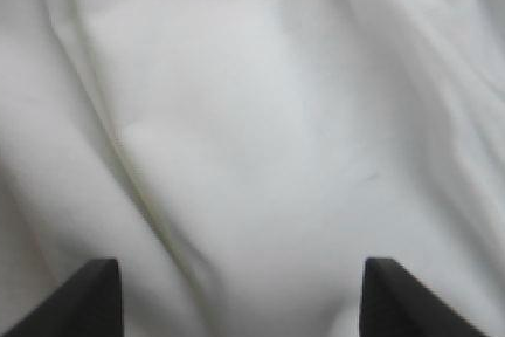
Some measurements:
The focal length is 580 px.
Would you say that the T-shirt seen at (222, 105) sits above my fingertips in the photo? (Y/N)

Y.

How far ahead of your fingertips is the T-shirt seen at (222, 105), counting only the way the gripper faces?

Roughly 37mm ahead of the tips.

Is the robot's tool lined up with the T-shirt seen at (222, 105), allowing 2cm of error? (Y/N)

N

